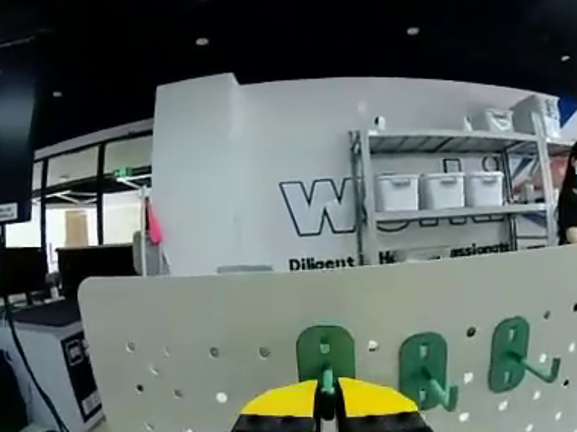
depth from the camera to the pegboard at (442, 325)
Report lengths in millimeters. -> approximately 135 mm
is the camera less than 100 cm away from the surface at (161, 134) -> no
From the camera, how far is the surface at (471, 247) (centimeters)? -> approximately 251.4 cm
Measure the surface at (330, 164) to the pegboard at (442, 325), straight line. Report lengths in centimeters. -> approximately 261.1 cm
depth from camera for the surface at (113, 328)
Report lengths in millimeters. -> approximately 155 mm
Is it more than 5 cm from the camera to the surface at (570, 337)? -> yes
